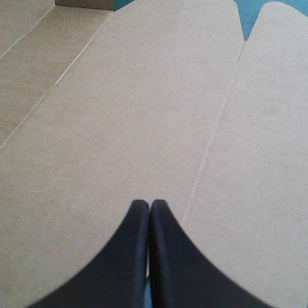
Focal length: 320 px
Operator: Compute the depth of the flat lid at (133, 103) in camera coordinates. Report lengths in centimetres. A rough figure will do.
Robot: The flat lid at (133, 103) has a depth from the camera of 34 cm.
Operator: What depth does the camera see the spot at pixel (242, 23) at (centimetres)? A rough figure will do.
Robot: Seen from the camera, the spot at pixel (242, 23) lies at a depth of 42 cm.
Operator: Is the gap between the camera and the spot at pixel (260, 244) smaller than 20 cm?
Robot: No
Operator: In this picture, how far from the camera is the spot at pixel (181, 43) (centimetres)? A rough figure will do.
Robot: In camera coordinates, the spot at pixel (181, 43) has a depth of 40 cm.
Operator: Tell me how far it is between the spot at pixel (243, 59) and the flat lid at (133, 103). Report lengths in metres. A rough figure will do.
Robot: The Euclidean distance from the spot at pixel (243, 59) to the flat lid at (133, 103) measures 0.15 m.
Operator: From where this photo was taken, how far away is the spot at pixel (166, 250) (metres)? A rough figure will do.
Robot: The depth of the spot at pixel (166, 250) is 0.09 m.
